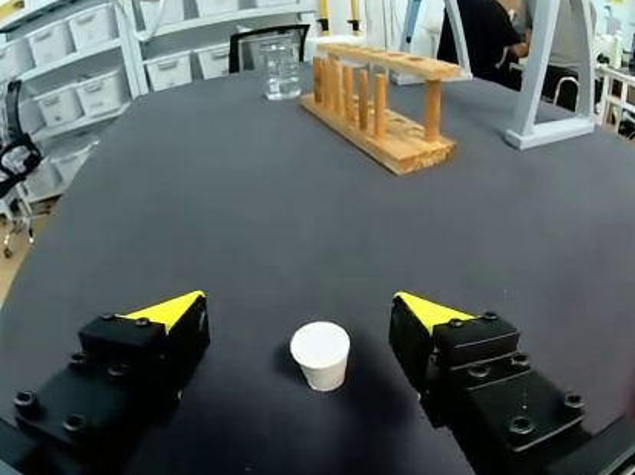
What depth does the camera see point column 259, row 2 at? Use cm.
151.3
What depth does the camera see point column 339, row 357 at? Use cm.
10.7
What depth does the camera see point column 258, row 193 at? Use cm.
24.7
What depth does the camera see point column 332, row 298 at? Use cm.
16.2
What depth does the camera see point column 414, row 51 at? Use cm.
245.9
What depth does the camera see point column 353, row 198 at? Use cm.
23.3
